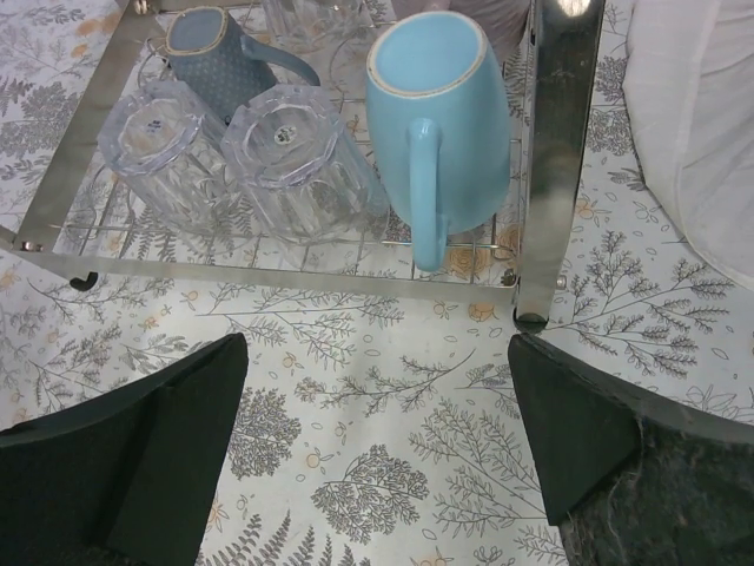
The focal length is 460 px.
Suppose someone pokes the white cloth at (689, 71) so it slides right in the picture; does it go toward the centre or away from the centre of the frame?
away from the centre
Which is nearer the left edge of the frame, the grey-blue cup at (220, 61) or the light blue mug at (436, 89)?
the grey-blue cup
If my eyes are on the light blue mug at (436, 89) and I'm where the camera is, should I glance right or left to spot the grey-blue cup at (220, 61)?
left
